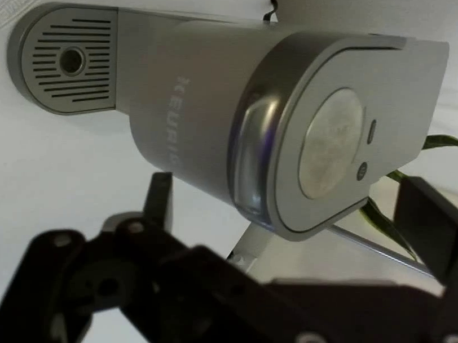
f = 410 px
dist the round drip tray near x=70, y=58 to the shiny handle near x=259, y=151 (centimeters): 30
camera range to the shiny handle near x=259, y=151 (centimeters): 19
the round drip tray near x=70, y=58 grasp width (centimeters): 11
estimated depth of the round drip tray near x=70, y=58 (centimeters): 42
